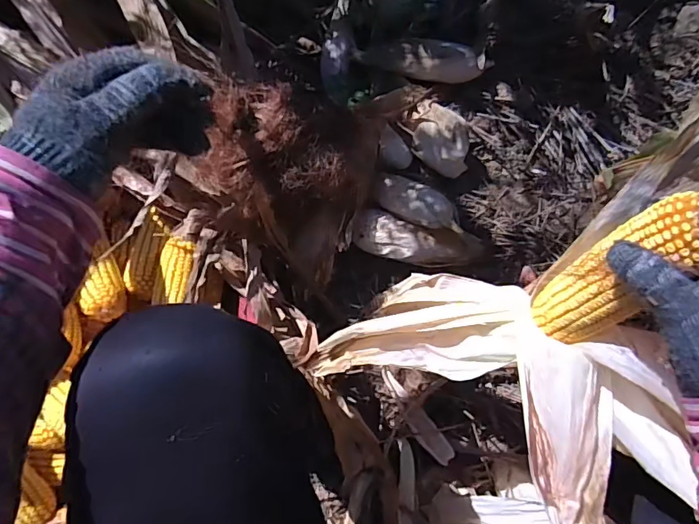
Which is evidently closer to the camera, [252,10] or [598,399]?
[598,399]

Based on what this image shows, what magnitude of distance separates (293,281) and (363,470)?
29.1 cm

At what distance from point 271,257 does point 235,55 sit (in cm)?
29.4

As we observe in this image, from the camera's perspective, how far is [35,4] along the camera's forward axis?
58.5 cm

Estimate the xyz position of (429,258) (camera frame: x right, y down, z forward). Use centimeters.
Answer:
(12.6, -0.5, 73.5)

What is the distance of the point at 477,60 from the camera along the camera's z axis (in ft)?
2.407

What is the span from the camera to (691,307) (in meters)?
0.298

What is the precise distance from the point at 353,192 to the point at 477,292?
282mm

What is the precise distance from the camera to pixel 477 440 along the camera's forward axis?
0.729 metres

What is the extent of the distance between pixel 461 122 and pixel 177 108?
0.466m

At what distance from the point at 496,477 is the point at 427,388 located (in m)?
0.181

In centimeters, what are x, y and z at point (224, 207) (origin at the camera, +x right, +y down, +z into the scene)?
(-14.8, -6.5, 59.2)

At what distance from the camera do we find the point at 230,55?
705 millimetres

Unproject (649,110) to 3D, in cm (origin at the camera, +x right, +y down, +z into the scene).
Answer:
(51.2, -25.8, 77.2)

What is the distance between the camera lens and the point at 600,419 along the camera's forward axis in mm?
429

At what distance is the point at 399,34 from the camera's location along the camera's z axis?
726 mm

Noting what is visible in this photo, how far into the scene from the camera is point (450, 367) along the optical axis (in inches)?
18.26

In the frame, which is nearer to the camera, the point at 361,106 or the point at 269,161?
the point at 269,161

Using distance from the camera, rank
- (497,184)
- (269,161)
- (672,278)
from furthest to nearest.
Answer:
(497,184)
(269,161)
(672,278)

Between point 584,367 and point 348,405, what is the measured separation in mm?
340

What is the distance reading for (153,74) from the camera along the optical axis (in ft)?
1.100

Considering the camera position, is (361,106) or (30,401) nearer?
(30,401)

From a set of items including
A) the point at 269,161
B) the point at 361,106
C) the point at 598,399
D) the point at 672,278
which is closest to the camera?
the point at 672,278
